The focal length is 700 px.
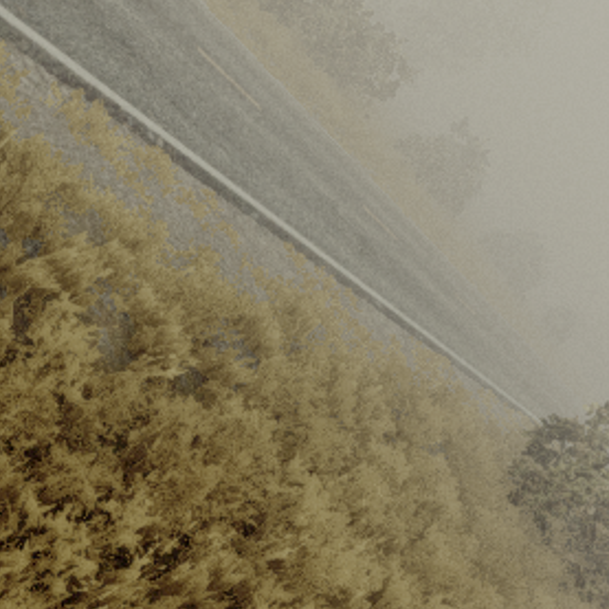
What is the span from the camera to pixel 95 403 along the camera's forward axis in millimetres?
4776

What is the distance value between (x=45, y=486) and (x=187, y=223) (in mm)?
4626

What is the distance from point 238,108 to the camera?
12433 mm

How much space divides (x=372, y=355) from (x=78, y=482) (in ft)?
25.4

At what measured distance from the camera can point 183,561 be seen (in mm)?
4697

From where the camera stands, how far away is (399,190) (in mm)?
26553

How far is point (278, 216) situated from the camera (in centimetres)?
1095

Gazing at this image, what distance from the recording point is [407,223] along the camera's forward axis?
885 inches

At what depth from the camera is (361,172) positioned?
20694 mm

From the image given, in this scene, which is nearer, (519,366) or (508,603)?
(508,603)

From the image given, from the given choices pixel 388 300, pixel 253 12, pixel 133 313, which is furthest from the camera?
pixel 253 12

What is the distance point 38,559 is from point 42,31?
598cm

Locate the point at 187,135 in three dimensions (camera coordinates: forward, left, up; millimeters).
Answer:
(9632, 1511, 2118)

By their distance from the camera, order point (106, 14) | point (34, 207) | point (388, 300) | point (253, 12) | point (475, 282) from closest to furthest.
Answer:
point (34, 207), point (106, 14), point (388, 300), point (253, 12), point (475, 282)

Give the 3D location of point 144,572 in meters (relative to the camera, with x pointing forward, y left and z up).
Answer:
(4.46, 1.06, -1.80)

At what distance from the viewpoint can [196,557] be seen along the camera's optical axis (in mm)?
4687

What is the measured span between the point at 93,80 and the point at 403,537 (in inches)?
239

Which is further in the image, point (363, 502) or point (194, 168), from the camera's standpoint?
point (194, 168)

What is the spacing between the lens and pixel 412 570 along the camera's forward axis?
7370 mm

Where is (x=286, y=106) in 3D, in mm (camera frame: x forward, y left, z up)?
(16547, 374, 4249)

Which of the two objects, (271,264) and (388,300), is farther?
(388,300)

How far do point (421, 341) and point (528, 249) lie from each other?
114ft
